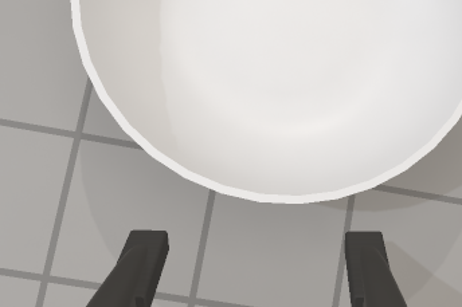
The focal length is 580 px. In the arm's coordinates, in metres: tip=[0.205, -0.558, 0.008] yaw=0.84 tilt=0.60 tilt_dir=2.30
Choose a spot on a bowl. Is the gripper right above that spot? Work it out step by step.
Bowl: at (282, 4)
Where the gripper would land, going straight down: (253, 233)
Gap right in the image ≈ 0.011 m
Gap up in the image ≈ 0.099 m
Image right, in the arm's axes = (cos(yaw), sin(yaw)) = (cos(0.84), sin(0.84)) = (0.667, 0.745)
Image up, in the arm's axes = (-sin(yaw), cos(yaw)) = (-0.745, 0.667)
Move = gap right · image right + gap up · image up = 0.011 · (0.667, 0.745) + 0.099 · (-0.745, 0.667) = (-0.066, 0.074) m
Goal = tip + move = (0.205, -0.558) + (-0.066, 0.074) = (0.139, -0.484) m
Distance to move = √((-0.066)² + 0.074²) = 0.099 m
Lined up (within 0.02 m)? 0.099 ≥ 0.02, so no
